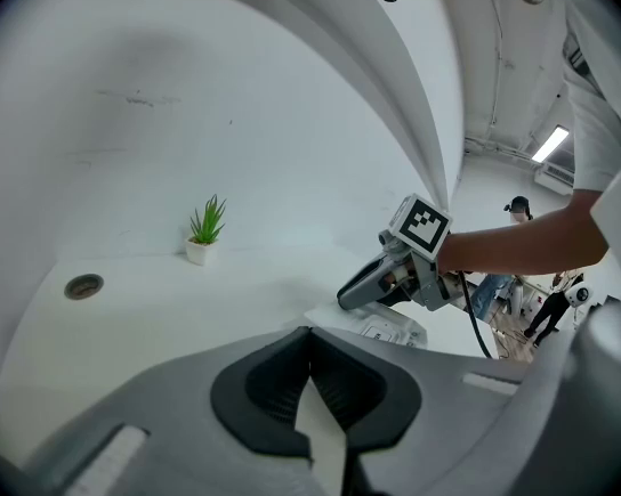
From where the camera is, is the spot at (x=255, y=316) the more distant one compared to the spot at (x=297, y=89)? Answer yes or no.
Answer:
No.
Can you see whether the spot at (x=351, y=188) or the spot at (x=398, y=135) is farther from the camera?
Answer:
The spot at (x=398, y=135).
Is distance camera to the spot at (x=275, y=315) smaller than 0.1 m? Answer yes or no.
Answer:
No.
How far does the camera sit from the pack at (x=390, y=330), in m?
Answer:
0.208 m.
